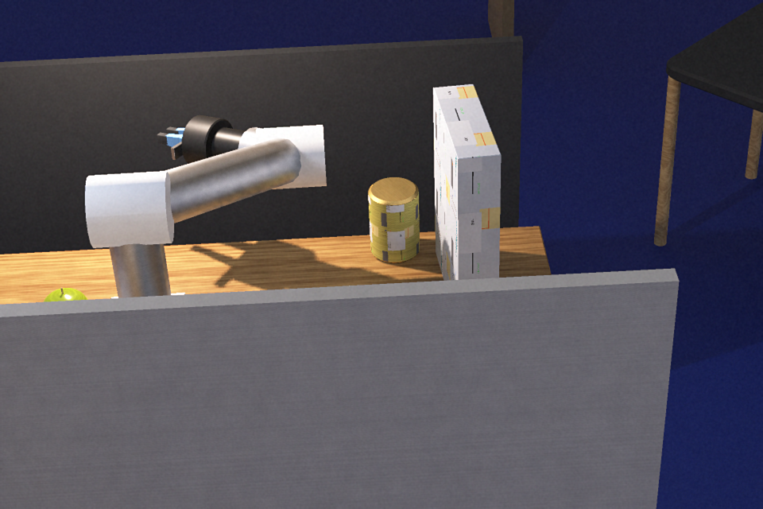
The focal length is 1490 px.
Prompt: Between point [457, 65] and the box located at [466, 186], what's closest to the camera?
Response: the box located at [466, 186]

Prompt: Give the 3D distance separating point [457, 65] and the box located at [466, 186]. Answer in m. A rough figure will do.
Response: 0.6 metres

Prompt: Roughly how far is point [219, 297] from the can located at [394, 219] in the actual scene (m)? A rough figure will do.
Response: 0.8 metres

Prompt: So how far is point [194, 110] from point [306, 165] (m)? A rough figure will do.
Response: 0.5 metres

